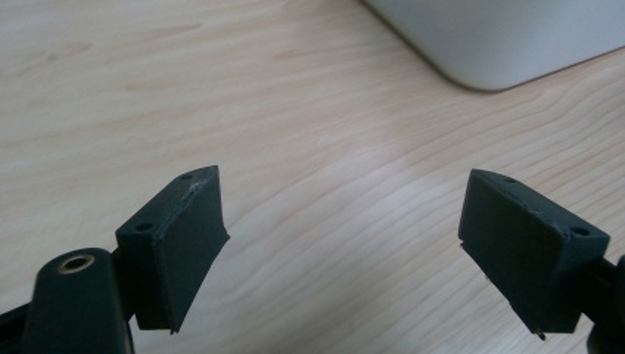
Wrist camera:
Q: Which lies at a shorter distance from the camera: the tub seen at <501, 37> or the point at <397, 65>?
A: tub seen at <501, 37>
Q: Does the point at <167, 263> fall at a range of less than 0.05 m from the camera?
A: No
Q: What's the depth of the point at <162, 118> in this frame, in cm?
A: 17
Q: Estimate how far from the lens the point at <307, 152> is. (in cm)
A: 17
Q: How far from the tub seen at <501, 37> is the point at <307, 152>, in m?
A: 0.12
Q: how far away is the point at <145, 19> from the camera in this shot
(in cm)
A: 23
